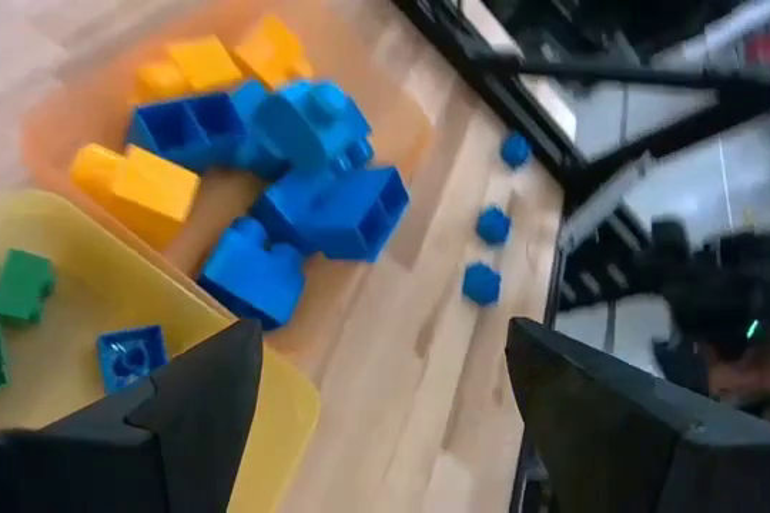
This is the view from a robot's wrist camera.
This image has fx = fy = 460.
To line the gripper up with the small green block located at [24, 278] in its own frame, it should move 6.6 inches left and 1.1 inches down.
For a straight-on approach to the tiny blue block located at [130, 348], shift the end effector 5.1 inches left and 3.0 inches down.
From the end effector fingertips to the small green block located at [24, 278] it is 7.9 inches.
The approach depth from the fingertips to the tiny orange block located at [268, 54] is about 11.7 inches.
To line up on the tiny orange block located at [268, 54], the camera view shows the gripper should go up.
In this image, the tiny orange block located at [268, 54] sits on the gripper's left.
